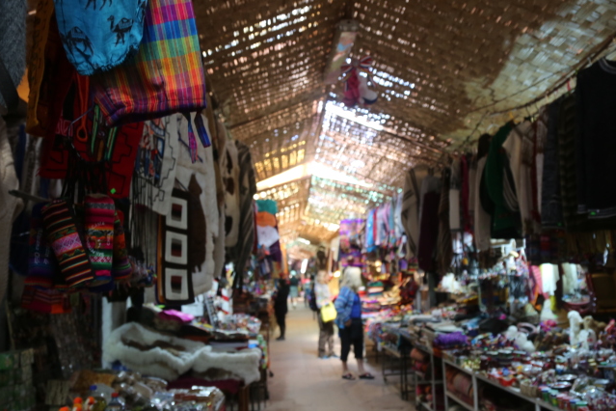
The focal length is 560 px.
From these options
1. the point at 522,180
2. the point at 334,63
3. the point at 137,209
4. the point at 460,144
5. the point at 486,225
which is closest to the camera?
the point at 137,209

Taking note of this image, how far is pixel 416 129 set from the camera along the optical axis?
6064 mm

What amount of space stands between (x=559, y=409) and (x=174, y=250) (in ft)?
7.45

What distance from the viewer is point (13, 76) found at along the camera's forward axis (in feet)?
3.26

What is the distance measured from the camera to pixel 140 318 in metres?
4.77

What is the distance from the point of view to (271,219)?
6.66 meters

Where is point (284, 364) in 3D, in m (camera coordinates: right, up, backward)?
(-0.38, -2.65, -9.57)

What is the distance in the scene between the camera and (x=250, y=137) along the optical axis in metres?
6.67

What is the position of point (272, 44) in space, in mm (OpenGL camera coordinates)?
(-282, 1273, -4422)

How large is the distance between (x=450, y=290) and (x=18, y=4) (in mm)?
7805

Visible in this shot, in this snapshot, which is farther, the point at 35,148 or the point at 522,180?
the point at 522,180

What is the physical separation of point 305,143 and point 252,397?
3.68m

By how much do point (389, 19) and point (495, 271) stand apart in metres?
3.71

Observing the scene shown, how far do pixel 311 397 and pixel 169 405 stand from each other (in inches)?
162

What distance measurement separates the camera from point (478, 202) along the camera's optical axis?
4162mm

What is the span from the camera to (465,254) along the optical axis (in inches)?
192

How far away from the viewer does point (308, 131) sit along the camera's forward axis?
7500 mm

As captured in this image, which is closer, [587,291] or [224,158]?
[224,158]

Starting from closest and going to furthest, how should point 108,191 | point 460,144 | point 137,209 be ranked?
1. point 108,191
2. point 137,209
3. point 460,144

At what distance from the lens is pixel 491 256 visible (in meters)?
5.00

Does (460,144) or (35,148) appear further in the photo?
(460,144)

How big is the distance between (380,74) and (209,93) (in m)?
1.86

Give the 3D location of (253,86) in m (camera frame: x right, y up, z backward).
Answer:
(-0.49, 1.08, -5.05)
